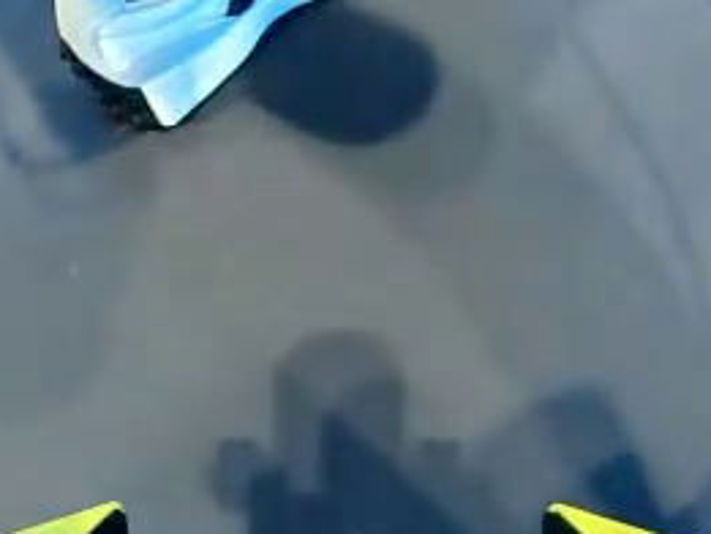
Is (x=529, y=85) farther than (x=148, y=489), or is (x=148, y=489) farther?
(x=529, y=85)

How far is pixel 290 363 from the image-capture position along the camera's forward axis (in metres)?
0.301

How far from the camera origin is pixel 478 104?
13.33 inches

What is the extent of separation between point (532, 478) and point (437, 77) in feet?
0.793

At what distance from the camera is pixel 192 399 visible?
0.974 feet

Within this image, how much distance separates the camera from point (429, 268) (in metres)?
0.312

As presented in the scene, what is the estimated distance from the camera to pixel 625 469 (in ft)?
0.918

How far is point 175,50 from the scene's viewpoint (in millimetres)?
300

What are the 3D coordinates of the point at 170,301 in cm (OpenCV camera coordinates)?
(-10.4, 1.9, 31.2)

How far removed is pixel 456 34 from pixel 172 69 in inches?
7.12

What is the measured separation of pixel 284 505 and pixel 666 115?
33.7cm

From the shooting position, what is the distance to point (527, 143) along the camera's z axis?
1.087ft

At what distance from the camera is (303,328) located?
1.003 feet

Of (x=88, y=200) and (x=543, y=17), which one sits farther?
(x=543, y=17)

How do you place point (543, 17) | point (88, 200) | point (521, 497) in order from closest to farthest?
1. point (521, 497)
2. point (88, 200)
3. point (543, 17)

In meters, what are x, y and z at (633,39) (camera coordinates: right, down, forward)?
(0.197, -0.163, 0.352)

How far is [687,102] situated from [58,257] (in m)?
0.425

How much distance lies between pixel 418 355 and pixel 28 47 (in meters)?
0.361

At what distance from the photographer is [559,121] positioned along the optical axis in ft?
1.099

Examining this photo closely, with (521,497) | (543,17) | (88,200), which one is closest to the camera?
(521,497)

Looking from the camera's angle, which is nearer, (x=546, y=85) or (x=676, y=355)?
(x=676, y=355)

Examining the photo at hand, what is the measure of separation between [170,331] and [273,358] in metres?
0.061

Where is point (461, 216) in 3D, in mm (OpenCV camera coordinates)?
(60, -29, 320)
